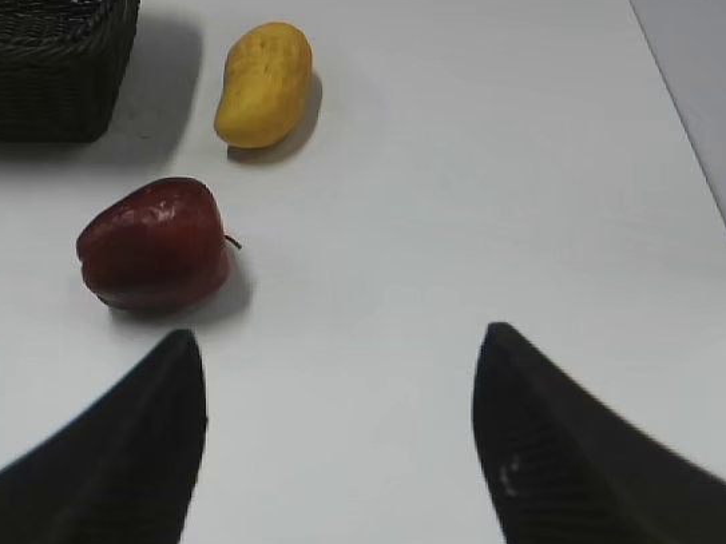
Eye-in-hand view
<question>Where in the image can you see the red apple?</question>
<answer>(157, 245)</answer>
